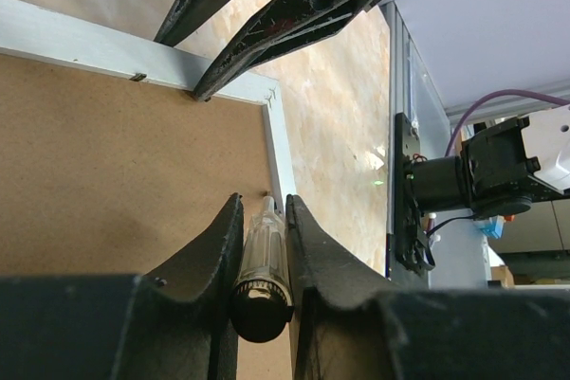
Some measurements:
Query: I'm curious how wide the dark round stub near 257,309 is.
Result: roughly 1.3 cm
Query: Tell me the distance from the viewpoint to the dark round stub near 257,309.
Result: About 8.8 cm.
